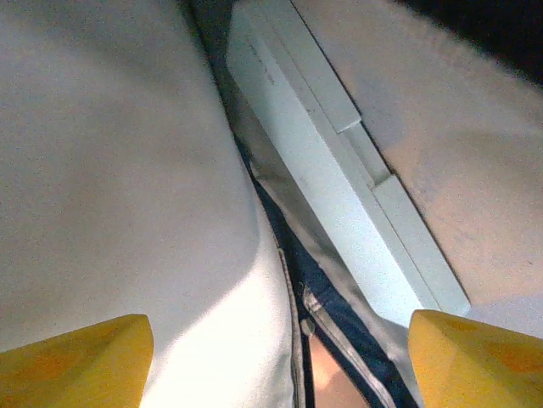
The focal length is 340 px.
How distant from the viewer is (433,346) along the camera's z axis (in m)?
0.08

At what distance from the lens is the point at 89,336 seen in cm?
7.7

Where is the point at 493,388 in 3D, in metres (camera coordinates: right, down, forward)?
(0.039, 0.032, 0.059)

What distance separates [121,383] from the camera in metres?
0.08

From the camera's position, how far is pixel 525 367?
0.07 meters

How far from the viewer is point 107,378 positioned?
2.79 inches

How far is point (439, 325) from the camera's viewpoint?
0.08 m

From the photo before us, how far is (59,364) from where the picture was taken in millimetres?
67

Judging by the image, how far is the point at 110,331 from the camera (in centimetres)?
8.0

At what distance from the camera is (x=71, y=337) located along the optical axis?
0.08 m
